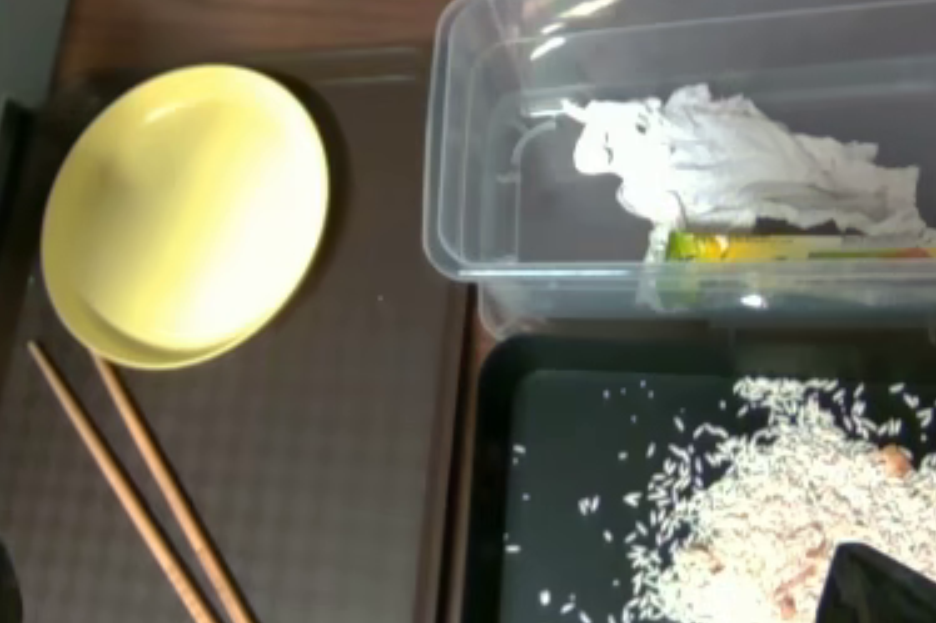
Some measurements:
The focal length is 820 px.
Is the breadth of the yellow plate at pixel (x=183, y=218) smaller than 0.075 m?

No

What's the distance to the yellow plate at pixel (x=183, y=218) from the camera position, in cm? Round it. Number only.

48

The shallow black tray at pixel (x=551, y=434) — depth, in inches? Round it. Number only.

15

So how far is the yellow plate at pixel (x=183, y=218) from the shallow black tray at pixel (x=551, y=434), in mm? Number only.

250

